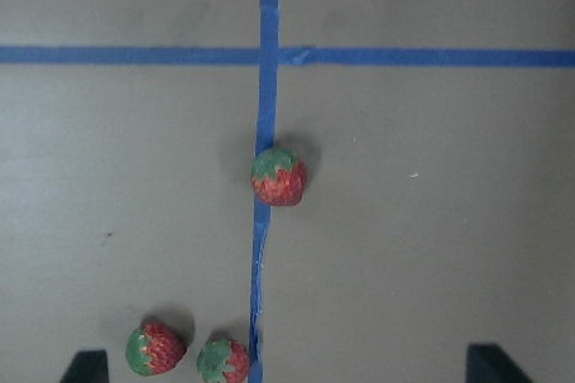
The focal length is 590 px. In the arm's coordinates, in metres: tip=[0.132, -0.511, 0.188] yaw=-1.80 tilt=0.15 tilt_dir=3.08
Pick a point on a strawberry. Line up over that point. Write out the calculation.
Strawberry: pixel (278, 171)
Spot straight below the gripper: (256, 177)
Offset right in the image: about 0.011 m
Offset up in the image: about 0.004 m
Image right, in the arm's axes = (cos(yaw), sin(yaw)) = (cos(-1.80), sin(-1.80)) = (-0.227, -0.974)
Image up, in the arm's axes = (-sin(yaw), cos(yaw)) = (0.974, -0.227)
Move = offset right * image right + offset up * image up = 0.011 * (-0.227, -0.974) + 0.004 * (0.974, -0.227) = (0.001, -0.012) m
Goal = tip + move = (0.132, -0.511) + (0.001, -0.012) = (0.133, -0.523) m
Distance to move = sqrt(0.001^2 + (-0.012)^2) = 0.012 m
Lined up before moving (within 0.02 m)? 0.012 < 0.02, so yes
